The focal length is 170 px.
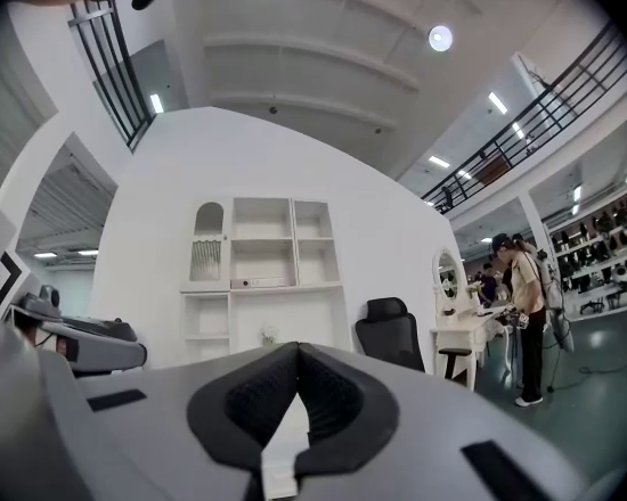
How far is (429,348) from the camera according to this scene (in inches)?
54.01

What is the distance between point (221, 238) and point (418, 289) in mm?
1775

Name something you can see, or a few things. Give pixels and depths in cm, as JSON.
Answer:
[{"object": "hutch", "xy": [262, 271], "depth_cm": 122.8}]

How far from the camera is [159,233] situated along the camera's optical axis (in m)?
1.056

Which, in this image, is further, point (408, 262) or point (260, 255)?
point (408, 262)

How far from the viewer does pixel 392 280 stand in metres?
1.490

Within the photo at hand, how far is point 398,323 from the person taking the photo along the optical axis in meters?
1.235

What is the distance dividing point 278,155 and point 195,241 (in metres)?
1.241

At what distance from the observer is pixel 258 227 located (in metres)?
1.346

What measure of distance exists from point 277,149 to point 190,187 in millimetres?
958

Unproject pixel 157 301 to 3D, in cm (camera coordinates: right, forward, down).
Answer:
(-108.2, 90.7, 34.3)

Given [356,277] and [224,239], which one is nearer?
[224,239]

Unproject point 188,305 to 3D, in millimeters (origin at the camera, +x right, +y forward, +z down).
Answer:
(-734, 841, 321)

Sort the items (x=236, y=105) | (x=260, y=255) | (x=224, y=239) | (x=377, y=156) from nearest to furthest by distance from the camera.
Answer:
(x=224, y=239) → (x=260, y=255) → (x=236, y=105) → (x=377, y=156)

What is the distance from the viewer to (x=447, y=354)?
0.879 metres

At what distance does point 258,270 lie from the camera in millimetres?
1222

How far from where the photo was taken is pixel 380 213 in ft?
5.699

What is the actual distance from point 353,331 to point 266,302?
27.37 inches
